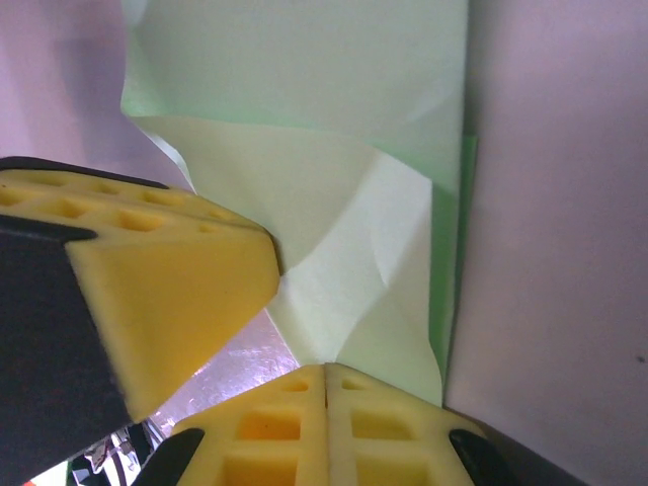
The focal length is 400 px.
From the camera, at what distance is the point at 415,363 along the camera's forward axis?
73 mm

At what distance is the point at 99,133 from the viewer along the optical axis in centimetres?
14.9

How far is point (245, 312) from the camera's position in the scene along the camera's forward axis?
83 mm

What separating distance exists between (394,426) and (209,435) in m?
0.033

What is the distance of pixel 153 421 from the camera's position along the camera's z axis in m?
0.261

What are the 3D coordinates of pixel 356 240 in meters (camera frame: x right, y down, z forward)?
(0.006, 0.000, 0.073)

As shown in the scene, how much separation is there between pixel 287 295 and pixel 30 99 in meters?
0.200

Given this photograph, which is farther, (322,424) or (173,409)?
(173,409)

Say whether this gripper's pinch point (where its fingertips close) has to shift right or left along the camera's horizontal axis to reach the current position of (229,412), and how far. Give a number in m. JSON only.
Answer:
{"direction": "left", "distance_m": 0.017}

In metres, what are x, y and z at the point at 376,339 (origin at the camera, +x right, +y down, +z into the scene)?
(0.011, 0.019, 0.078)

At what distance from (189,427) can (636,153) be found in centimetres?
7.1

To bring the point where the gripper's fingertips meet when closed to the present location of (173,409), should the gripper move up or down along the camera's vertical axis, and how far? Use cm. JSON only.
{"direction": "down", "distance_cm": 5.8}

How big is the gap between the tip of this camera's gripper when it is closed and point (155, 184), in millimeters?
68

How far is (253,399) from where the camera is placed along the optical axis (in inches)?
2.90

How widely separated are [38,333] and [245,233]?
39 mm

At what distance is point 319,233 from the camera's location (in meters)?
0.079

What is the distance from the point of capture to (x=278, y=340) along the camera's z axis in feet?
0.352

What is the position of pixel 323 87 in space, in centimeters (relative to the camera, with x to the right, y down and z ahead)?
(0.0, -2.6, 6.6)

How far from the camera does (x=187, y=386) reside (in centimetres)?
18.3

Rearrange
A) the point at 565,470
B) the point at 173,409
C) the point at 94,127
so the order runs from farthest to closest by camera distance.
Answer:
the point at 173,409 > the point at 94,127 > the point at 565,470

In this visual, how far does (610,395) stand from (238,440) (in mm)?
52

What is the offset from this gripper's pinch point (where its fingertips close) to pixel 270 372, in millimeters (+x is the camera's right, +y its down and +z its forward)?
(-16, 4, 23)

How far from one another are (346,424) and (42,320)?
51 millimetres

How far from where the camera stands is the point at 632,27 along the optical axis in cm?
3.8

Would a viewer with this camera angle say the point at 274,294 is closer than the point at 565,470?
No

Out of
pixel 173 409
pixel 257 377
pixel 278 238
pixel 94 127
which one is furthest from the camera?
pixel 173 409
